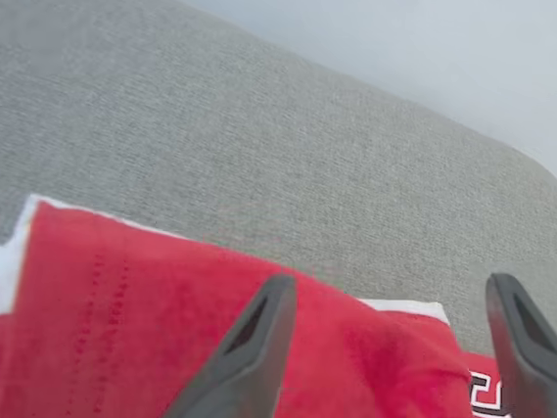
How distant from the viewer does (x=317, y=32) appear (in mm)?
457

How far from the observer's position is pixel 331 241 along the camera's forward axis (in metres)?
0.243

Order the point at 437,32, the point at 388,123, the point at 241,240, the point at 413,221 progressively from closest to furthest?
1. the point at 241,240
2. the point at 413,221
3. the point at 388,123
4. the point at 437,32

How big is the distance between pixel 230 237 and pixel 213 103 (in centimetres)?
8.5

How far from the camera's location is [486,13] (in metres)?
0.400

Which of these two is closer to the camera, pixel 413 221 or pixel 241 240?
pixel 241 240

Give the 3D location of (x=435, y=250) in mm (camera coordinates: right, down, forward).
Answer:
(88, 24, 263)

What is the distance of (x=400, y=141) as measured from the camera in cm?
31.3

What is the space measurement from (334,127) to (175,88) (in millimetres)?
89

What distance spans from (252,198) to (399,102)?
15.8cm

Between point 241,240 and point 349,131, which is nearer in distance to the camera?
point 241,240

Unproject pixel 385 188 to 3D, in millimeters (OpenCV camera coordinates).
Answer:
(62, -12, 278)

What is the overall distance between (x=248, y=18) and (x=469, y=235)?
29.9 centimetres

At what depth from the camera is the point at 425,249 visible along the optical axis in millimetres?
260

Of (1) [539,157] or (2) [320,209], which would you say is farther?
(1) [539,157]

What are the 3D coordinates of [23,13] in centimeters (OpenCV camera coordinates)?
(-12.3, -9.7, 27.7)

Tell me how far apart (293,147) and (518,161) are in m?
0.202

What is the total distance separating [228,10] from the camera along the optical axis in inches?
18.20

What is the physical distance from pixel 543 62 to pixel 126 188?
386 mm

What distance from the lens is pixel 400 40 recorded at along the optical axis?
441mm

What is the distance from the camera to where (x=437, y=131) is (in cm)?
33.9

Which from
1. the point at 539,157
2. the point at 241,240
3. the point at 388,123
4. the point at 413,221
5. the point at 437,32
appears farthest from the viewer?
the point at 539,157

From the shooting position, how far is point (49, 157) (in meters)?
0.227
